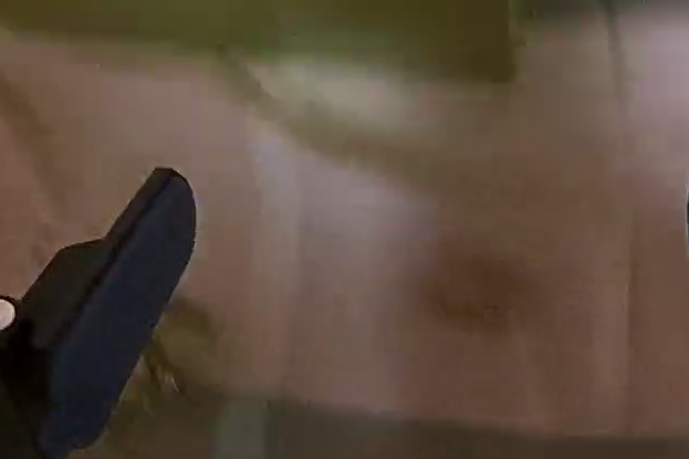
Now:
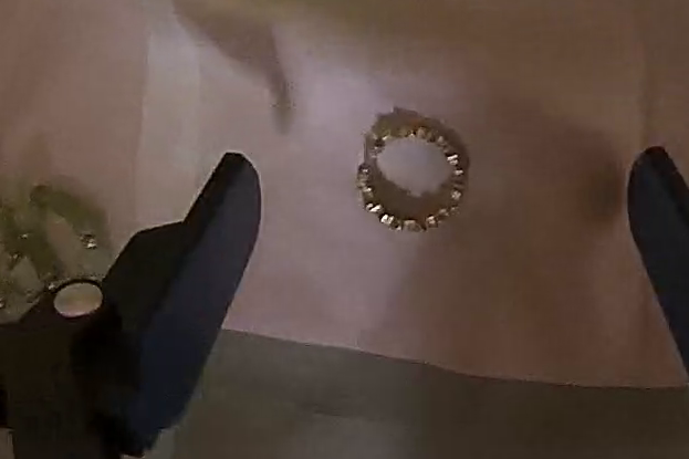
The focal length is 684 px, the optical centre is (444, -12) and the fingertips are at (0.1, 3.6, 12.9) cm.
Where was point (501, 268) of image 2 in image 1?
[526, 357]
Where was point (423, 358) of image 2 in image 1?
[466, 419]
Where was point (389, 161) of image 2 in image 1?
[445, 283]
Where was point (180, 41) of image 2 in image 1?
[277, 188]
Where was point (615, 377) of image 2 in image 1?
[613, 431]
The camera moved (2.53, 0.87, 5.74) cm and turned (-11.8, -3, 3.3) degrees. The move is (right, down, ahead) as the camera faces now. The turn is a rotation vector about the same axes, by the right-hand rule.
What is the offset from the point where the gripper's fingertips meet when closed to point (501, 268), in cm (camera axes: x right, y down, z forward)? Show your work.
Match in image 1: (526, 357)
Lens distortion: too large to triangulate
Depth by eye: about 12.7 cm
Right of the camera: about 1.1 cm
Down from the camera: about 5.5 cm
Offset = (right, down, depth) - fingertips = (1.1, 5.5, 12.7) - (0.1, 3.6, 12.9) = (1.0, 1.9, -0.2) cm
If I closed now, would that point be between the fingertips? maybe
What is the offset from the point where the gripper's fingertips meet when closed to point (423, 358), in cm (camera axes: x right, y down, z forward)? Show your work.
Match in image 1: (466, 419)
Lens distortion: too large to triangulate
Depth by eye: about 12.4 cm
Right of the camera: about -0.4 cm
Down from the camera: about 7.5 cm
Offset = (right, down, depth) - fingertips = (-0.4, 7.5, 12.4) - (0.1, 3.6, 12.9) = (-0.5, 3.9, -0.5) cm
If I closed now, would that point be between the fingertips? no
